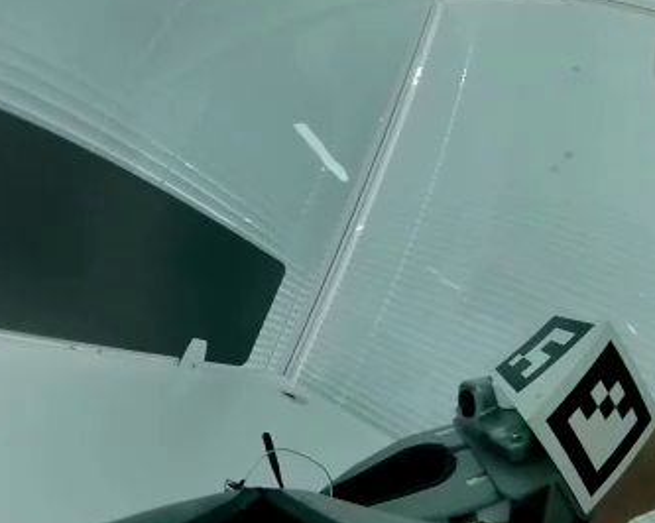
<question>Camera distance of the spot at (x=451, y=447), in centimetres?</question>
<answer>about 15.7 cm</answer>
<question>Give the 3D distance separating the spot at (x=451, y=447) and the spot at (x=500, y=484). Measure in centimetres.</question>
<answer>about 4.6 cm</answer>
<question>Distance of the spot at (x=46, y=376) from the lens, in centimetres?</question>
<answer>about 20.5 cm</answer>
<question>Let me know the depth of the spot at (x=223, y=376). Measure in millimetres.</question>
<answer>about 497 mm</answer>
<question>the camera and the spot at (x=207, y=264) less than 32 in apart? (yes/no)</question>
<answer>yes</answer>
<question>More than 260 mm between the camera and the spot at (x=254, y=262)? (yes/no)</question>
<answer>yes</answer>
